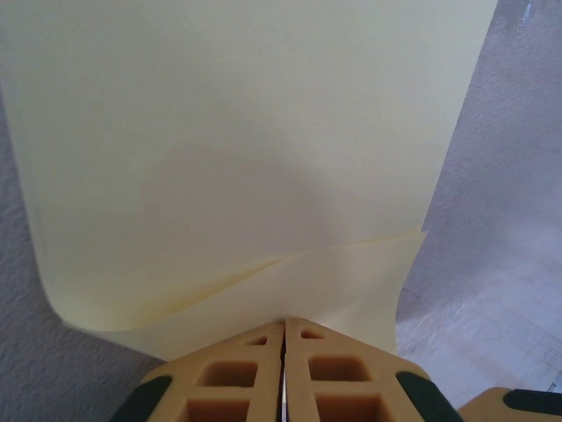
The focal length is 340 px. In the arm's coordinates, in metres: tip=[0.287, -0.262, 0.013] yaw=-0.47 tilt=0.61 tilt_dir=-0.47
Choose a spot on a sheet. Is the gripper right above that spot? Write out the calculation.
Sheet: at (246, 132)
Spot straight below the gripper: (280, 333)
Offset right in the picture ≈ -0.010 m
Offset up in the picture ≈ 0.057 m
Picture right, in the arm's axes = (cos(yaw), sin(yaw)) = (cos(-0.47), sin(-0.47)) = (0.892, -0.453)
Picture up, in the arm's axes = (-sin(yaw), cos(yaw)) = (0.453, 0.892)
Move = offset right · picture right + offset up · picture up = -0.010 · (0.892, -0.453) + 0.057 · (0.453, 0.892) = (0.017, 0.055) m
Target = tip + move = (0.287, -0.262) + (0.017, 0.055) = (0.304, -0.207) m
Distance to move = √(0.017² + 0.055²) = 0.058 m
Lined up (within 0.02 m)? 0.058 ≥ 0.02, so no
